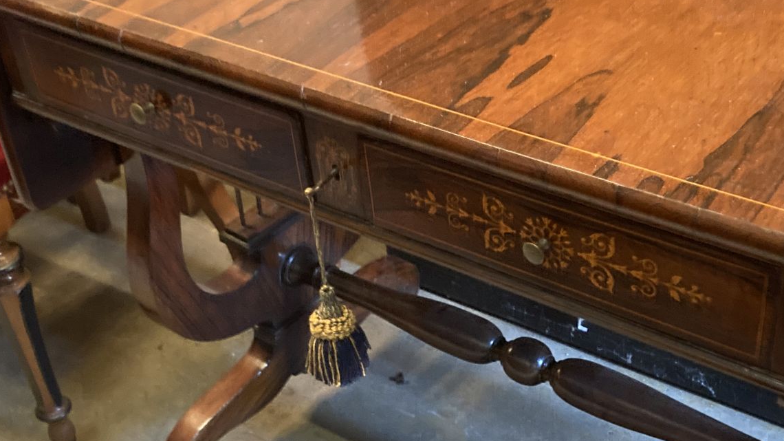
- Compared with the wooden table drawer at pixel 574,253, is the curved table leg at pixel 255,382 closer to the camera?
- No.
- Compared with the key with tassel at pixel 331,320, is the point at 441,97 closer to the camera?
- Yes.
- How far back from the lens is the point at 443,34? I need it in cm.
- 127.2 centimetres.
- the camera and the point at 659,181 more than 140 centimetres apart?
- No.
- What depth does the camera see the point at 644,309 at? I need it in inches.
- 46.9 inches.
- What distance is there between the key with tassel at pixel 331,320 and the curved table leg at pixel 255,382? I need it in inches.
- 16.4 inches.
